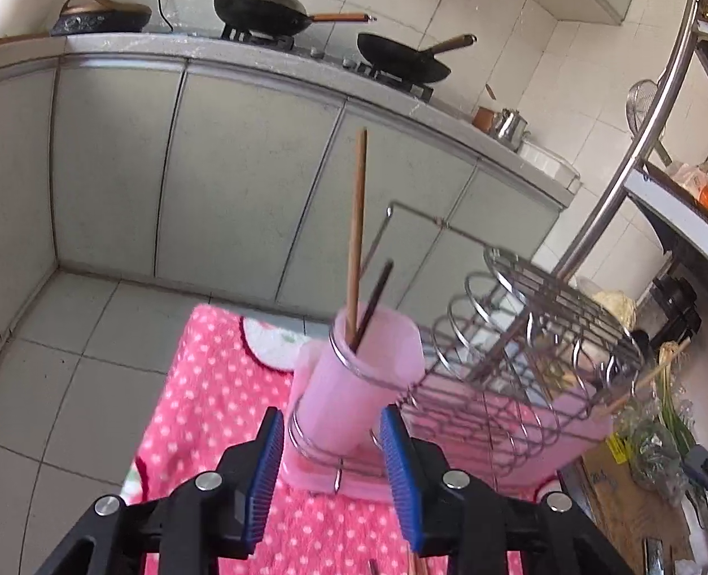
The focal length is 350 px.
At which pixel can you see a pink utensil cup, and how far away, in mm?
[357,386], 205 mm

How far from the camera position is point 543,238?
42.73 inches

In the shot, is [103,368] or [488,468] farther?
[103,368]

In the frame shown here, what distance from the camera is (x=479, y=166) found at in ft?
2.965

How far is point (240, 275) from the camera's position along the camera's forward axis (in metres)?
1.029

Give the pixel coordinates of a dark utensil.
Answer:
(375,298)

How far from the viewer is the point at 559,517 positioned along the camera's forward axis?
5.8 cm

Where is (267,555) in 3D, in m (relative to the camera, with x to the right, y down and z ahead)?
(-0.067, 0.209, 0.208)

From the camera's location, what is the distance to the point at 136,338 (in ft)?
2.765

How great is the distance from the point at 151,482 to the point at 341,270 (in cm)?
89.2

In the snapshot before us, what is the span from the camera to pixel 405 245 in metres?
1.042

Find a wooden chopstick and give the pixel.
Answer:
[355,240]

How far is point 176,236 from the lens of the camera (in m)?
0.905

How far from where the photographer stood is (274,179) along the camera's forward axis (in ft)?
2.818

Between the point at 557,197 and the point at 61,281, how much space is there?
5.451ft

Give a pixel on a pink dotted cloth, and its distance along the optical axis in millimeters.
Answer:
[236, 397], 314 millimeters

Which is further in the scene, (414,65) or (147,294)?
(147,294)

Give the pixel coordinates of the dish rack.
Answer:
(524,352)

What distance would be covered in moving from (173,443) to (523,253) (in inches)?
46.00

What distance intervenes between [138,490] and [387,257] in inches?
37.02

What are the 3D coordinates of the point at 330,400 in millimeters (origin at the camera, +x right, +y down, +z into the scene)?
(-15, 75, 224)

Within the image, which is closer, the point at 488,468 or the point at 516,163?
the point at 488,468
